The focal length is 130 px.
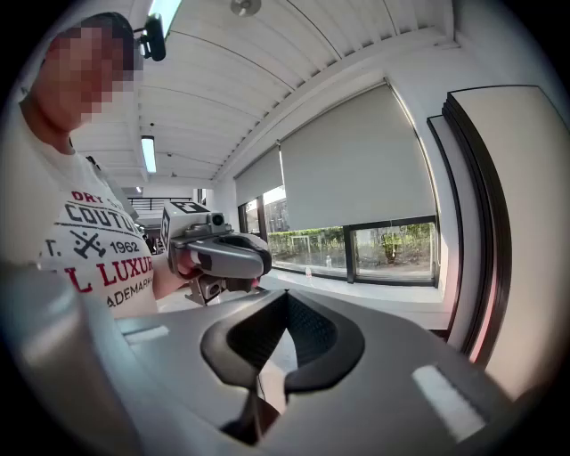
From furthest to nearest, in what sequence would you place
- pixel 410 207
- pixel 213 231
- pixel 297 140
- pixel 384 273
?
pixel 297 140
pixel 384 273
pixel 410 207
pixel 213 231

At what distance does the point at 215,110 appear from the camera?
4.161 feet

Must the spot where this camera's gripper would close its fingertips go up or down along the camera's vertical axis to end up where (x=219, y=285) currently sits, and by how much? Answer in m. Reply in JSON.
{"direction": "down", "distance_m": 0.035}

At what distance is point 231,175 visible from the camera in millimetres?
2782

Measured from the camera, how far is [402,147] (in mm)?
843

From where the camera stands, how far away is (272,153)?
6.290 ft

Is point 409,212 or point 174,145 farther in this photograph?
point 174,145

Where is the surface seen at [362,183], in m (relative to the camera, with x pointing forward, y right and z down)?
(1.142, 0.694, -0.409)

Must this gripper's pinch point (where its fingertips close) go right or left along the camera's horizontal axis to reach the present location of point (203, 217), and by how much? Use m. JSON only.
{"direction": "left", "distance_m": 0.117}

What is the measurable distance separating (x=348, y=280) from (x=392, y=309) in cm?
57.3

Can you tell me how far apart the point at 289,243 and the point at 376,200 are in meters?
1.378

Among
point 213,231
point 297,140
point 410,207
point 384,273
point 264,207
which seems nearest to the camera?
point 213,231

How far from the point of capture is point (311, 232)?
5.839 ft

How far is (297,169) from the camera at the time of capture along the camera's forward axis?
162.9 centimetres

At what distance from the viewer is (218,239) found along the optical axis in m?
0.161

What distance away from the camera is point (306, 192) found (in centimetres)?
158.9

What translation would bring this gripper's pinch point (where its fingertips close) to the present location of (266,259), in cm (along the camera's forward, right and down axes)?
(1.8, -1.4, -2.1)

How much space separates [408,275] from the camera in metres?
1.011

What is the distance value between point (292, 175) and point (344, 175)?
699mm

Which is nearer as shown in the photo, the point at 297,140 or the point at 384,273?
the point at 384,273

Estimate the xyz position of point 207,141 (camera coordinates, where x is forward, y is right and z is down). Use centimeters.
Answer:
(178.1, -134.7, -139.7)

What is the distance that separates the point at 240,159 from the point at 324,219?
194.4 centimetres

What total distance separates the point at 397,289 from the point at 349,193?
997 mm

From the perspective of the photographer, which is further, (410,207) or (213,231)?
(410,207)

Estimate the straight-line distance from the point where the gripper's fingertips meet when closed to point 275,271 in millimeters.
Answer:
2229

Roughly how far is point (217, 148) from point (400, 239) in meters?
2.958

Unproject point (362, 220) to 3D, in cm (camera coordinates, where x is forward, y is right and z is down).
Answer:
(119.8, 70.9, -5.7)
